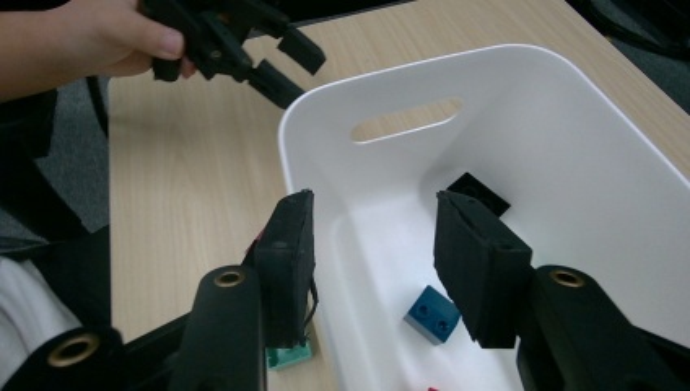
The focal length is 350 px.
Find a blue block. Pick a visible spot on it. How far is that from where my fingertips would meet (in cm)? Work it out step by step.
Where the fingertips would meet: at (372, 222), depth ~ 11.2 cm
Blue block: at (432, 316), depth ~ 25.2 cm
Ahead = object depth - fingertip depth = 25.2 - 11.2 = 14.0 cm
Right of the fingertips ~ 5.4 cm
Down from the fingertips ~ 7.8 cm
Total distance = sqrt(ahead**2 + right**2 + down**2) = sqrt(14.0**2 + 5.4**2 + 7.8**2) = 16.9 cm
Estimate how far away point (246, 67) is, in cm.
24.9
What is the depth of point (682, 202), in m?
0.17
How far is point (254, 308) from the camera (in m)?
0.06
